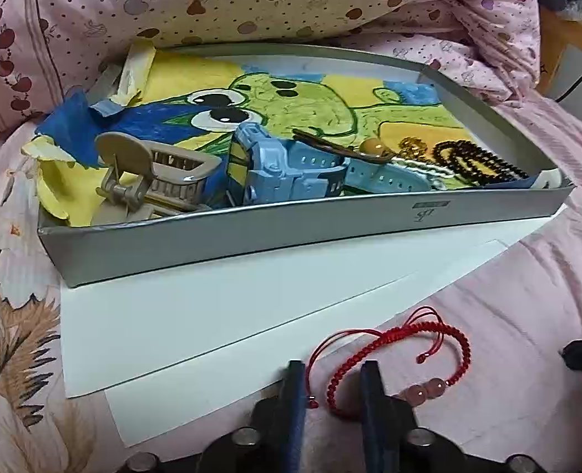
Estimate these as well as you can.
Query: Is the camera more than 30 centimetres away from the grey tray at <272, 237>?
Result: no
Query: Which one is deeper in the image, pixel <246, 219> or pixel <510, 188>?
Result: pixel <510, 188>
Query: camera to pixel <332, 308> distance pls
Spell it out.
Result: fourteen centimetres
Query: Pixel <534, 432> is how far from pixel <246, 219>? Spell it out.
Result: fifteen centimetres
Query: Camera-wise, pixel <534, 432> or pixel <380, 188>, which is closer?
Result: pixel <534, 432>
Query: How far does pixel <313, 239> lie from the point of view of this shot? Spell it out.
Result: sixteen centimetres
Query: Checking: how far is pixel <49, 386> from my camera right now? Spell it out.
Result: ten centimetres
